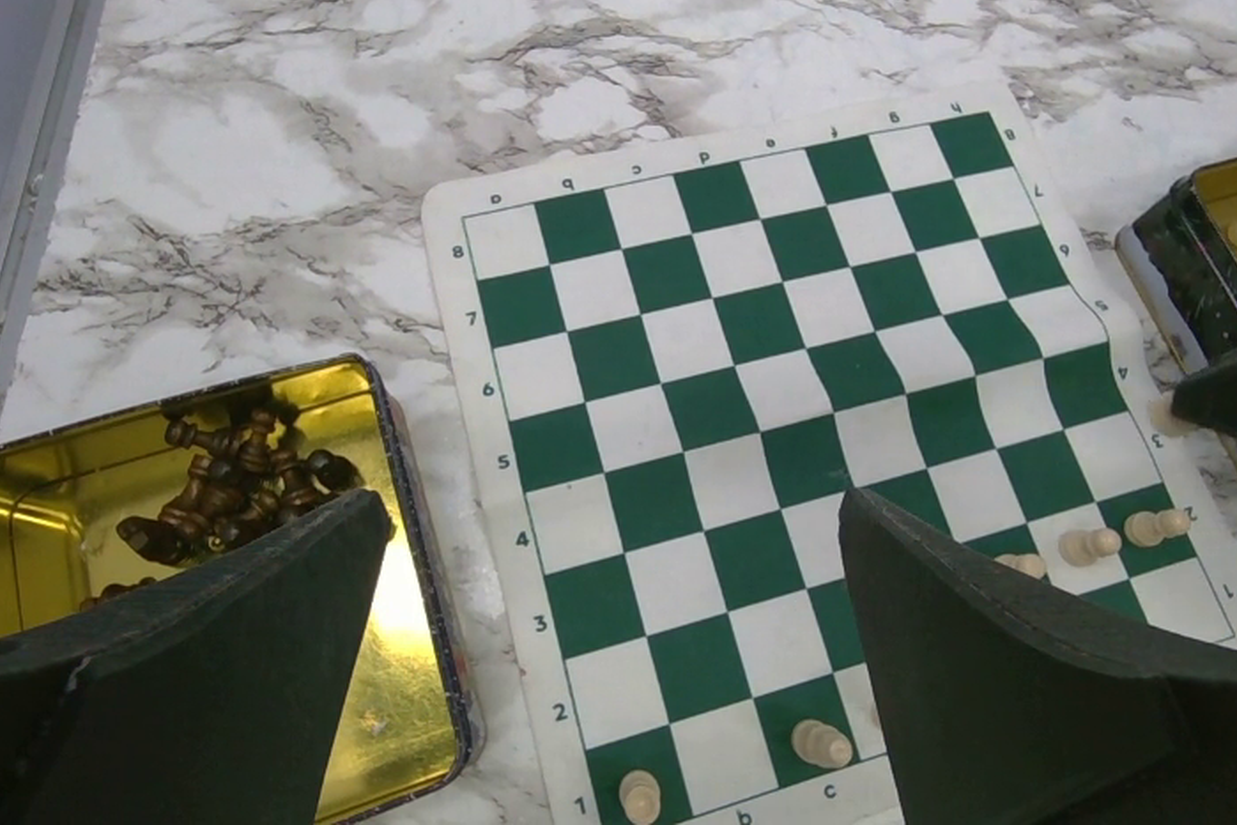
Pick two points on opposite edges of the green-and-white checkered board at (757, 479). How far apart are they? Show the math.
Physical size ~ 33.0 cm
Endpoints: (493, 536), (1154, 394)
Size in the image = sqrt((1154 - 493)**2 + (536 - 394)**2) = 676 px
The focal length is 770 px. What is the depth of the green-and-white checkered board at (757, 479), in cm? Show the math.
Distance from the camera = focal length * physical size / size in the image = 770 * 33.0 / 676 = 37.6 cm
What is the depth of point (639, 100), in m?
0.417
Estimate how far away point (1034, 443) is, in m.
0.368
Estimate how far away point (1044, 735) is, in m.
0.075
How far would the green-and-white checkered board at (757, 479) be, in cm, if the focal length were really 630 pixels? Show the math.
Distance from the camera = focal length * physical size / size in the image = 630 * 33.0 / 676 = 30.8 cm
